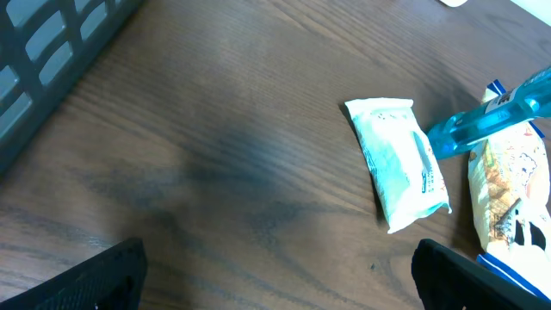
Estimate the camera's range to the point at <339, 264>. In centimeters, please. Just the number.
21.9
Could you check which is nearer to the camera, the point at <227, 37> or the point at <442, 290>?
point at <442, 290>
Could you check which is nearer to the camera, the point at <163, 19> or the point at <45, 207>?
point at <45, 207>
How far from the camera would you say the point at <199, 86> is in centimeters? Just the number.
22.3
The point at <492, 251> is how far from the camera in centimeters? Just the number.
25.0
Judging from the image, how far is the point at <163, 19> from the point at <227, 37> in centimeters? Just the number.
5.5
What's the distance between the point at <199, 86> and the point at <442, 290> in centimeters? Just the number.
20.3
